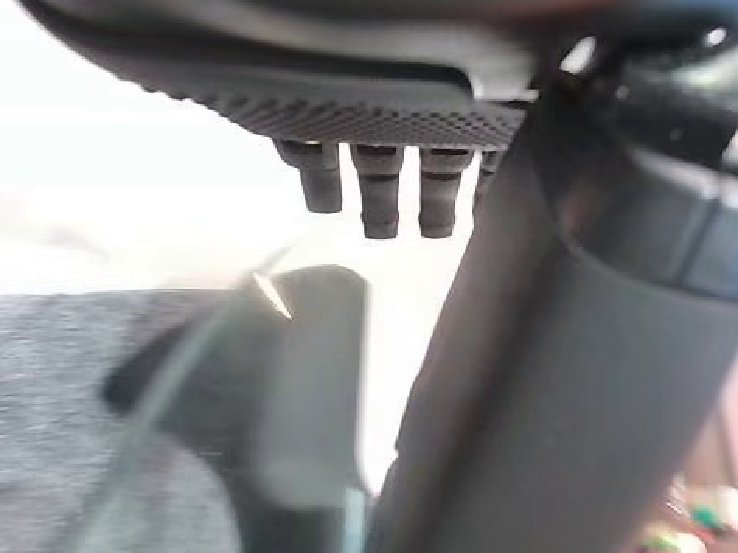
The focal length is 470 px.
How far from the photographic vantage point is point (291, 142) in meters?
0.103

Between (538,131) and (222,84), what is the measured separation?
1.72 inches

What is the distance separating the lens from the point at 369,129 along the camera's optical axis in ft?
0.262

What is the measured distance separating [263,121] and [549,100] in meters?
0.045

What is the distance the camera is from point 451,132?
0.081 metres

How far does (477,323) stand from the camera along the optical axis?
0.071 metres

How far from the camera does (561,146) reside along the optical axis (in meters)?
0.059

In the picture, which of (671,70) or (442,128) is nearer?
(671,70)

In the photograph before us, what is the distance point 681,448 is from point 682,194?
40 mm

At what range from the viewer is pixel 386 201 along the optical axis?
0.507 ft

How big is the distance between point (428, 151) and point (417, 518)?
0.257 ft

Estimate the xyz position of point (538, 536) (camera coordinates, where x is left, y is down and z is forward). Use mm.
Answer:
(-28, 43, 77)

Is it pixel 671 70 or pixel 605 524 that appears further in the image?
pixel 605 524

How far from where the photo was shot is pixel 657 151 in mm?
51

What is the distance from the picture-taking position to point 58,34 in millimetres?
61

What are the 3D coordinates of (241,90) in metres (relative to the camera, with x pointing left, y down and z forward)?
(0.018, -0.026, 0.068)

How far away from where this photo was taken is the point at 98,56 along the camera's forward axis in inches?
2.51

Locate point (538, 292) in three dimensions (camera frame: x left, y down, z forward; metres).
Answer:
(-0.023, 0.002, 0.063)

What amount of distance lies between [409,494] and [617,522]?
0.036 m
